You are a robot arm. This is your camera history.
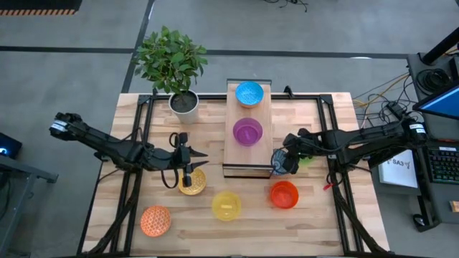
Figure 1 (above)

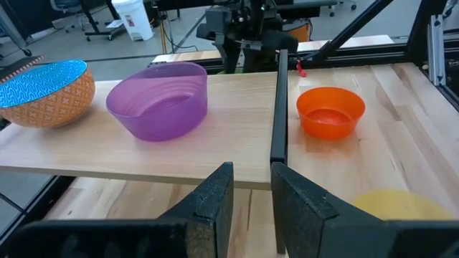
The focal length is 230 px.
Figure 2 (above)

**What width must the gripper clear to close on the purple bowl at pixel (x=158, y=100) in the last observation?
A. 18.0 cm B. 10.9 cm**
B.

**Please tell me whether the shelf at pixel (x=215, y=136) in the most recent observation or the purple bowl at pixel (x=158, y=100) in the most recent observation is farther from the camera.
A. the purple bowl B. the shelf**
A.

